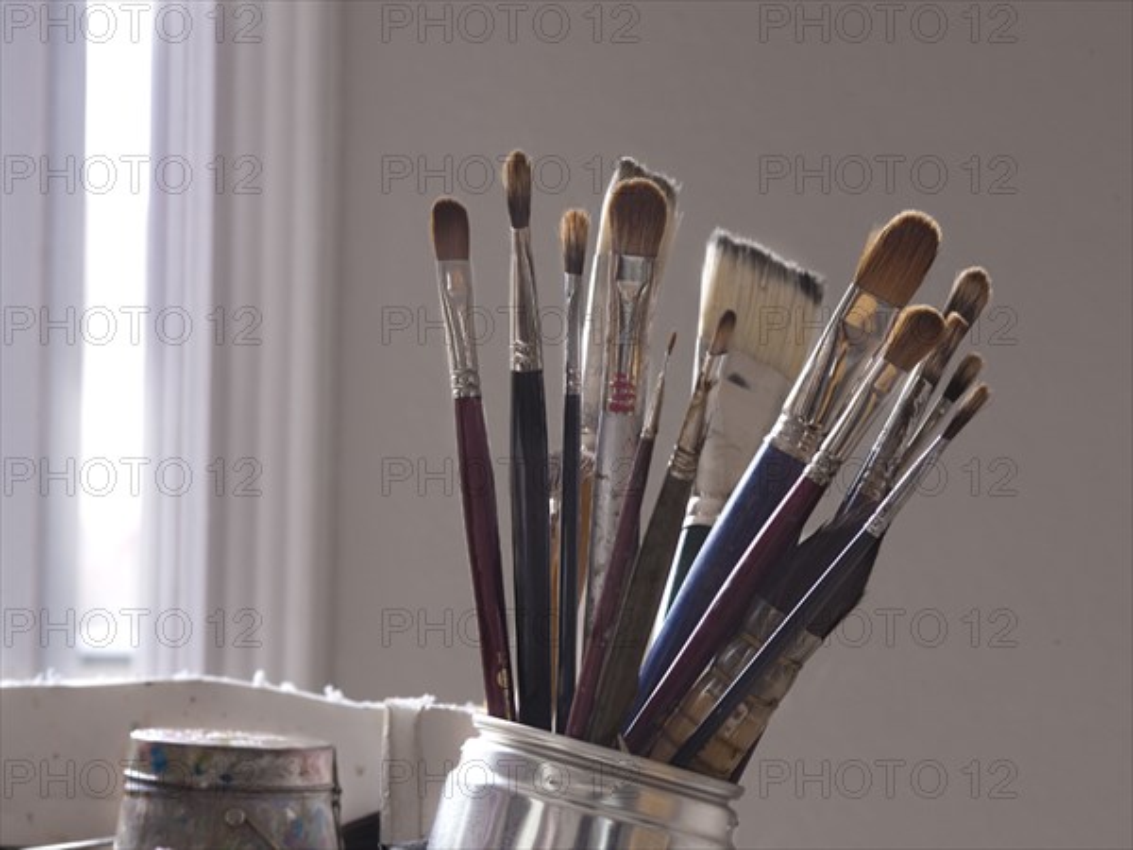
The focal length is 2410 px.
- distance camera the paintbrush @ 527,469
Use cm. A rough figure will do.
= 78
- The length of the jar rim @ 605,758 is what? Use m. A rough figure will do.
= 0.09
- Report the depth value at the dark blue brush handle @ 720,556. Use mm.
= 785
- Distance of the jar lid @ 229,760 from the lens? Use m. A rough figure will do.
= 0.85
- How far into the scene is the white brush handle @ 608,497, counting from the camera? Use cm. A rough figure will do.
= 79
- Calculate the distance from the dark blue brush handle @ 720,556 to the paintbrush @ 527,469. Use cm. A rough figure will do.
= 7
